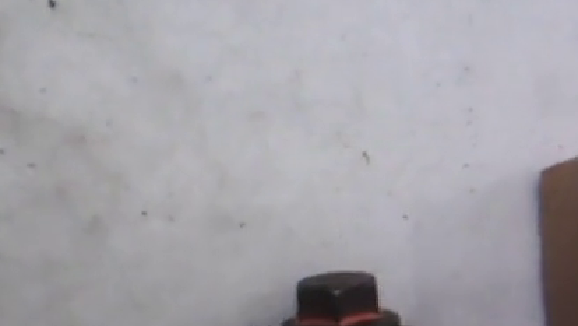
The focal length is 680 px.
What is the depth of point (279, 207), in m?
0.125
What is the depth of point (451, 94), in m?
0.136
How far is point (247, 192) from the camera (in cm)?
12.4
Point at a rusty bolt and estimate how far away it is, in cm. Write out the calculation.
Position in the image: (337, 301)
Edges: (298, 300), (377, 300)
Size in the image = 377 - 298 = 79 px
Physical size ≈ 1.3 cm
Distance = focal length × physical size / size in the image = 680 × 1.3 / 79 = 11.2 cm
